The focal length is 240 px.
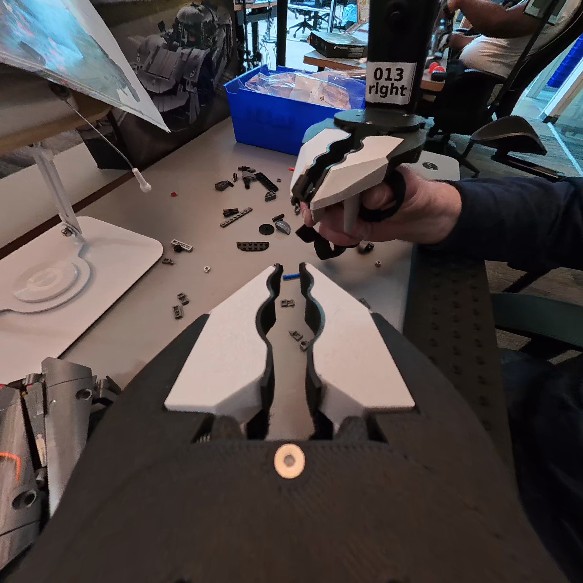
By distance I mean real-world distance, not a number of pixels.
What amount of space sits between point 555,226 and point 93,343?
56.5 centimetres

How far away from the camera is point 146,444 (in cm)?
5.6

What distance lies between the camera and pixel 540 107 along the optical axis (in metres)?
3.348

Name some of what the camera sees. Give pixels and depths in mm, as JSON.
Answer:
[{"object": "blue pin", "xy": [289, 276], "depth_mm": 325}, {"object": "book stand", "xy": [79, 268], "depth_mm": 302}]

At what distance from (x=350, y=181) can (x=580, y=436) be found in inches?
12.45

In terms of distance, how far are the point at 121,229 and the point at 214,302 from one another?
7.62 inches

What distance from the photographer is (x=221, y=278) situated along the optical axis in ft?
1.049

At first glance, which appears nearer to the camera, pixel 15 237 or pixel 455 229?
pixel 455 229

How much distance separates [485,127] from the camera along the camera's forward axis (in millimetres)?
475

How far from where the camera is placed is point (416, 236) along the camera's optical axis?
29.7cm

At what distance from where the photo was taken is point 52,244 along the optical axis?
326 mm

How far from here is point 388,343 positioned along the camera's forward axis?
81 mm

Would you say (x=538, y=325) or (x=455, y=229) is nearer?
(x=455, y=229)

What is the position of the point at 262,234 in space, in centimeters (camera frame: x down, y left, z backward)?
(-8.8, 4.4, -37.6)

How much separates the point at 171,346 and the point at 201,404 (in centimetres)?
2.6

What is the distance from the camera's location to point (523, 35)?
121.3cm

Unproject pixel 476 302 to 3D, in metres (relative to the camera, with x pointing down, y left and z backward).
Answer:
(0.014, -0.226, -0.299)

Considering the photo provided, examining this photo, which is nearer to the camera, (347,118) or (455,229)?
(347,118)
